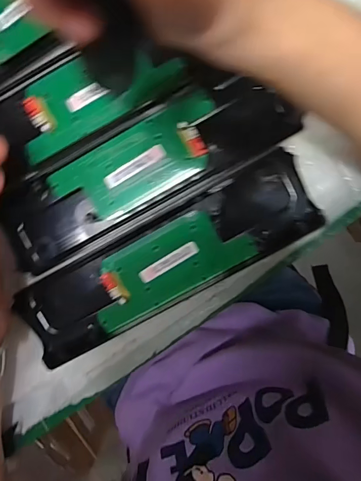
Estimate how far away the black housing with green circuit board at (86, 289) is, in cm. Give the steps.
Edges: (35, 332), (302, 182)
Physical size: about 24.3 cm
Size in pixels = sqrt((302 - 35)^2 + (332 - 182)^2) = 306 px
Focal length: about 360 px
Distance from the camera = focal length * physical size / size in pixels = 360 * 24.3 / 306 = 28.6 cm
